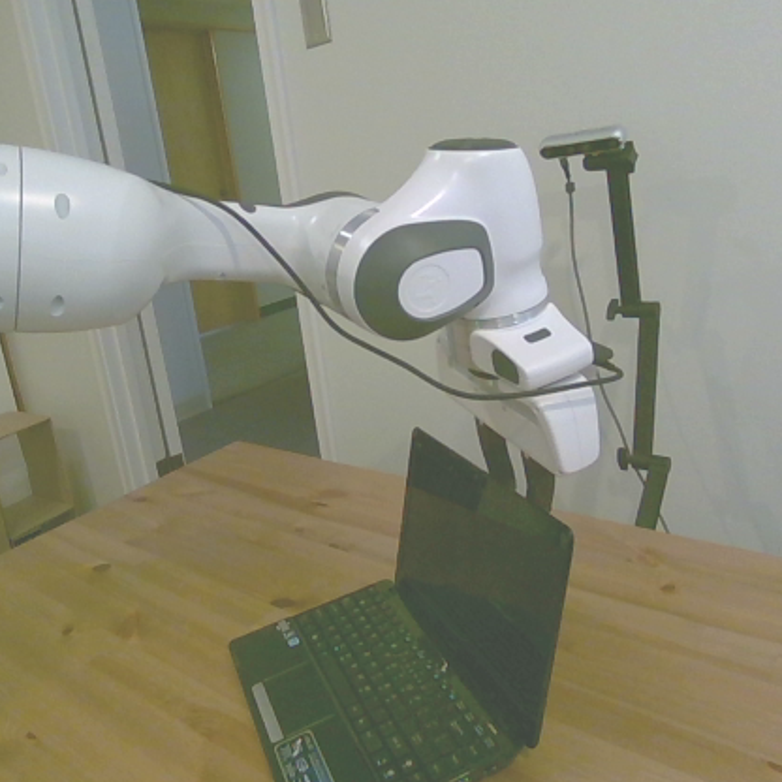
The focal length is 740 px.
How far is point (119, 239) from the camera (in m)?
0.417
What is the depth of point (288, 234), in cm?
59.6
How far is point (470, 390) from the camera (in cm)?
67.7
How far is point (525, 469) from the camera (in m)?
0.647
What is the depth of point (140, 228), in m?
0.429
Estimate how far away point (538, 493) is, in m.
0.646
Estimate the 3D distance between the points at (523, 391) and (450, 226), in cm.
14.2
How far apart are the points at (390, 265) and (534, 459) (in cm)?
22.9
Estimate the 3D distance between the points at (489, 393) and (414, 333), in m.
0.143
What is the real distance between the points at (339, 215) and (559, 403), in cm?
21.8
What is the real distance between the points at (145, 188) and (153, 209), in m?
0.013
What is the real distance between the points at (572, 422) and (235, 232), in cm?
29.2
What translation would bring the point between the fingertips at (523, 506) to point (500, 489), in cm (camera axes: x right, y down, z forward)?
-1.8, -1.3, 1.8
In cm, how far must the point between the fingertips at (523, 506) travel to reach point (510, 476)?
3.2
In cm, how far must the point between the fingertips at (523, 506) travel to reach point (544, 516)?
3.8
